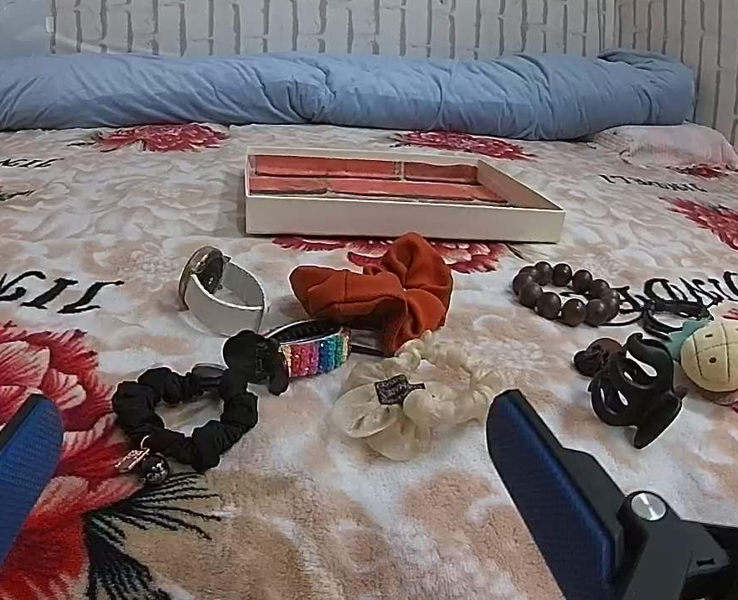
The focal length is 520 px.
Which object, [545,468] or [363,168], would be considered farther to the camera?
[363,168]

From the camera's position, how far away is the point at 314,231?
0.469 m

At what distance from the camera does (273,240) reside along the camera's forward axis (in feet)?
1.493

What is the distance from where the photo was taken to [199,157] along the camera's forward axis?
72.9 cm

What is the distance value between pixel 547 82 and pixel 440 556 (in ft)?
3.862

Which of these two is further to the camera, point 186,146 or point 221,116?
point 221,116

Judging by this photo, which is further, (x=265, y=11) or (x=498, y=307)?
(x=265, y=11)

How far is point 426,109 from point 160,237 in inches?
30.89

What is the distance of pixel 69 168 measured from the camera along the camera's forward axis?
62.8 cm

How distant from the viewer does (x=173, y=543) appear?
0.520 ft

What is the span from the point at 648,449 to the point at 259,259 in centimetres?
31.9

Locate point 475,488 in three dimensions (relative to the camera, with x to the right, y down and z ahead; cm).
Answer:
(4.5, 7.6, 19.8)

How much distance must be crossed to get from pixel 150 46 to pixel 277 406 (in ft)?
4.600

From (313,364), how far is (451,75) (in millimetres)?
1022

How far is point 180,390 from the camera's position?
23.1 cm

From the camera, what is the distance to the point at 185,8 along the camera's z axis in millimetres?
1232

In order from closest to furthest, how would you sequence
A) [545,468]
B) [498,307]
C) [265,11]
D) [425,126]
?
[545,468], [498,307], [425,126], [265,11]

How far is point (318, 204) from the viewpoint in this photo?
455 millimetres

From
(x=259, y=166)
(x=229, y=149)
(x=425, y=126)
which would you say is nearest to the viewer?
(x=259, y=166)

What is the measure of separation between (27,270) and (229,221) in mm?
204

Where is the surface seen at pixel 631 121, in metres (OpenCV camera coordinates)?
(0.660, -0.407, 1.099)

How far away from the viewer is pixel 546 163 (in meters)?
0.885

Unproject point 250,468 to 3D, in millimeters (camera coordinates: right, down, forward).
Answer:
(-46, 70, 202)
